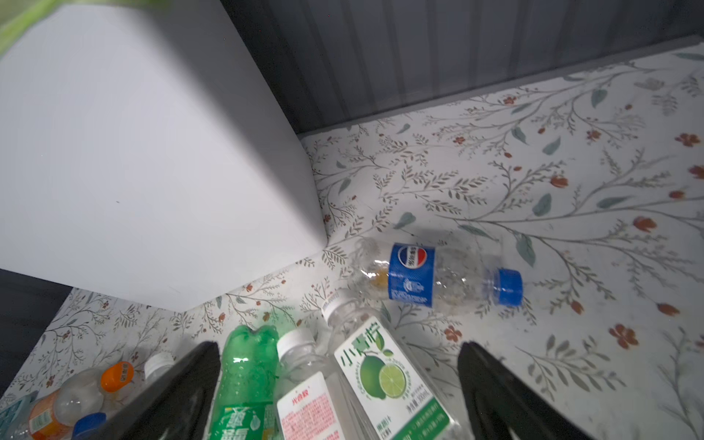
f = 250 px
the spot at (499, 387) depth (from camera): 7 centimetres
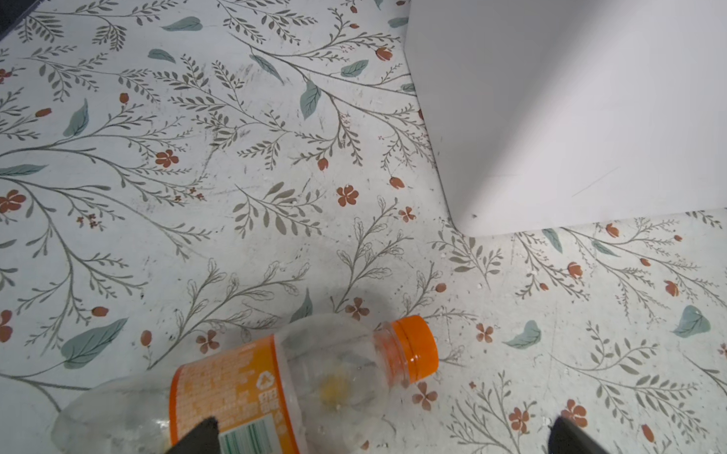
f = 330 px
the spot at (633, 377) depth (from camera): 20 centimetres
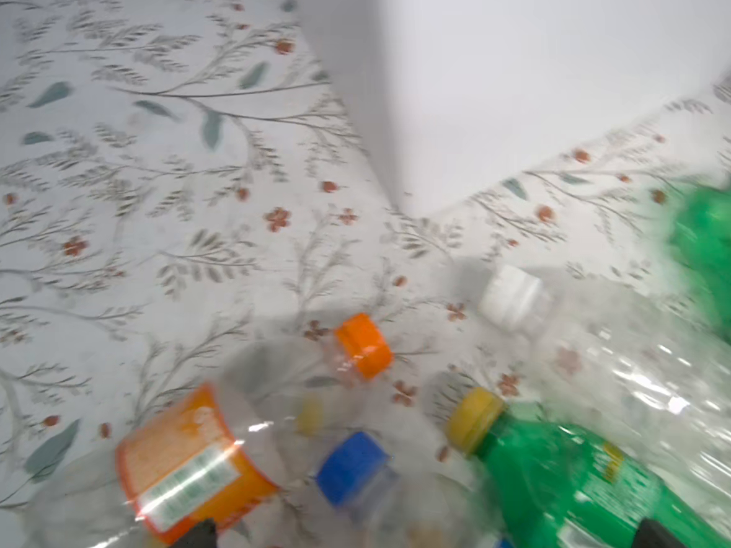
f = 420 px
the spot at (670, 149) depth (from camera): 27 centimetres
